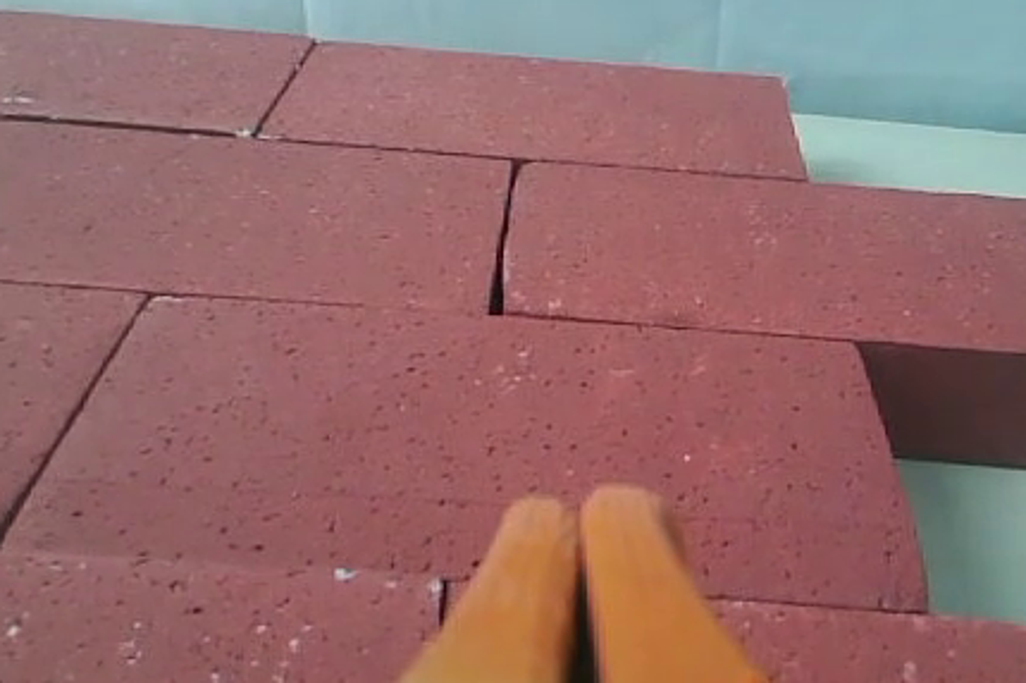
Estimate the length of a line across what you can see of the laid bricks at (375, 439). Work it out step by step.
Physical size ≈ 23.3 cm
Edges: (81, 418), (895, 477)
Size in pixels = sqrt((895 - 81)^2 + (477 - 418)^2) = 816 px
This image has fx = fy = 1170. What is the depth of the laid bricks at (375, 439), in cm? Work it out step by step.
Distance from the camera = focal length * physical size / size in pixels = 1170 * 23.3 / 816 = 33.4 cm
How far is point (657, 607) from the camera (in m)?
0.092
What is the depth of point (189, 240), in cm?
42.3
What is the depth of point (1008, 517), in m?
0.402
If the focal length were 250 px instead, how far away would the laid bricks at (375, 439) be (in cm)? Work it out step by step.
Distance from the camera = focal length * physical size / size in pixels = 250 * 23.3 / 816 = 7.1 cm
